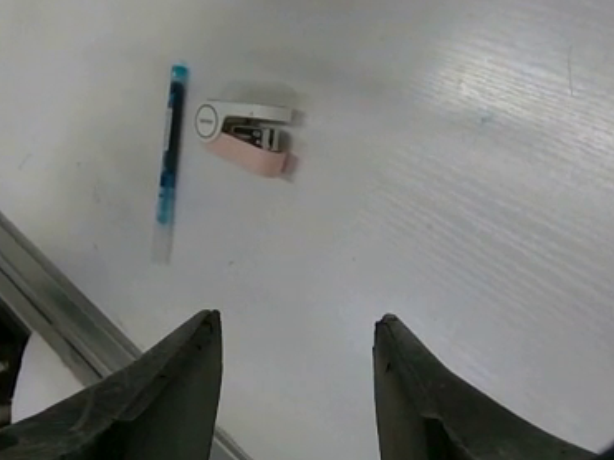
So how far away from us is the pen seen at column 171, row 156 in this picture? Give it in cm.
46.2 centimeters.
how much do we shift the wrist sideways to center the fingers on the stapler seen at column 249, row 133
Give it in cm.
Left: 3.9 centimeters.
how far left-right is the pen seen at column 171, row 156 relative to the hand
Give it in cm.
Left: 10.2 centimeters.
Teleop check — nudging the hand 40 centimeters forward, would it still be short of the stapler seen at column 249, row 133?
No.
